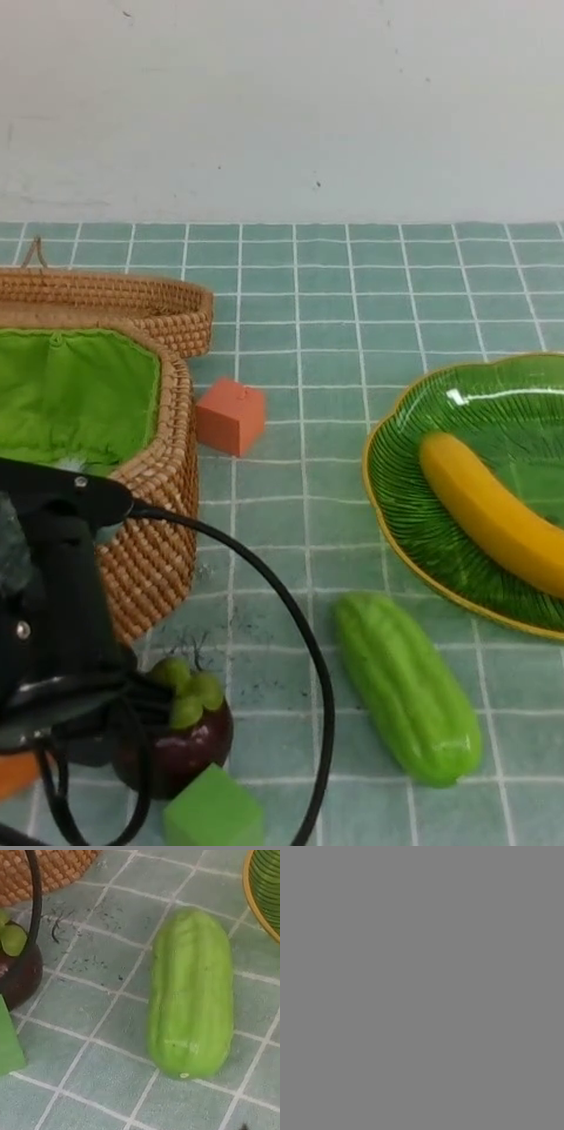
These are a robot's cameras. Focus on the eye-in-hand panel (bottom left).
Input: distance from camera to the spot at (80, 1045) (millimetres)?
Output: 533
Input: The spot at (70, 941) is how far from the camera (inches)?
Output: 23.1
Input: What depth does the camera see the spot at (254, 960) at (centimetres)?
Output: 55.8
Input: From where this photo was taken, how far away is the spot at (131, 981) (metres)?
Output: 0.560
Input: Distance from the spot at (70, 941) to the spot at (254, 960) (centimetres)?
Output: 12.3
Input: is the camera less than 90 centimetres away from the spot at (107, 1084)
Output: Yes.
